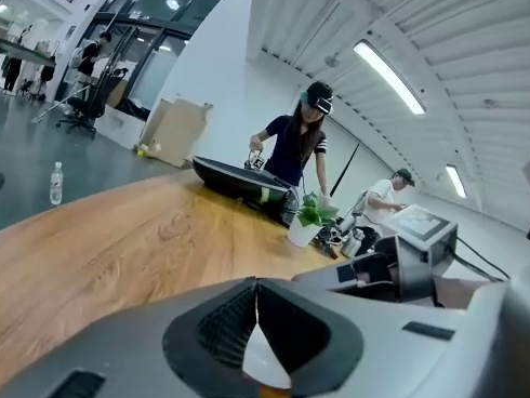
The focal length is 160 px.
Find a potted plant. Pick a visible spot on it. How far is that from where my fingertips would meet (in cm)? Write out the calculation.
Where the fingertips would meet: at (267, 270), depth ≈ 11.0 cm
Potted plant: at (313, 214), depth ≈ 50.6 cm
Forward = object depth - fingertip depth = 50.6 - 11.0 = 39.6 cm
Right of the fingertips ≈ 17.4 cm
Down from the fingertips ≈ 0.8 cm
Total distance = sqrt(forward^2 + right^2 + down^2) = sqrt(39.6^2 + 17.4^2 + 0.8^2) = 43.3 cm
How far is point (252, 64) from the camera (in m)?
2.59
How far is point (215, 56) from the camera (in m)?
2.50
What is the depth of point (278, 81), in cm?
271.5
